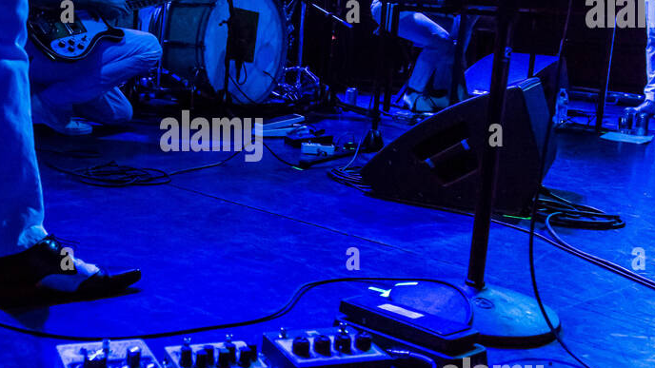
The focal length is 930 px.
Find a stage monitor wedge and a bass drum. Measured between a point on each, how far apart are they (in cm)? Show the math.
Stage monitor wedge: at (459, 154), depth ≈ 270.7 cm
Bass drum: at (215, 42), depth ≈ 435.0 cm
Offset across the image ≈ 90.6 cm
Depth offset = 435.0 - 270.7 = 164.3 cm
Total distance = sqrt(offset across the image^2 + depth offset^2) = sqrt(90.6^2 + 164.3^2) = 187.6 cm
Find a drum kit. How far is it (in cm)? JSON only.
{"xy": [220, 17], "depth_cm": 430.6}
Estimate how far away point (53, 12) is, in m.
3.449
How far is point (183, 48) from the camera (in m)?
4.353
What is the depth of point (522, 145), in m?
2.564
